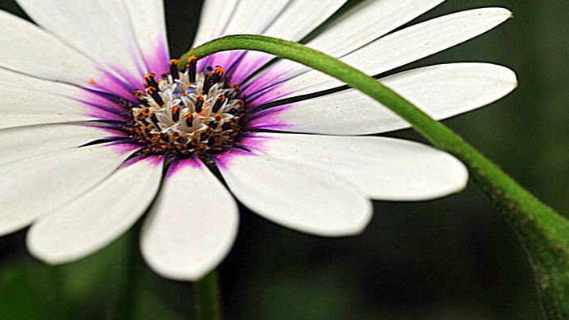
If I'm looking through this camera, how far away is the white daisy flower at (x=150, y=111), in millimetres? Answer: 162 mm
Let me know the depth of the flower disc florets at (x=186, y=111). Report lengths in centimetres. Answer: 16.1 cm
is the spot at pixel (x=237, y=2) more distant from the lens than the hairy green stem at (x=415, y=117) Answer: yes
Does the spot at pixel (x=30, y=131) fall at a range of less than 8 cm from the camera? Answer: no
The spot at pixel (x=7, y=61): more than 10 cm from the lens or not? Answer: yes
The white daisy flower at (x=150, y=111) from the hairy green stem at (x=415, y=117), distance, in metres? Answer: 0.037 m
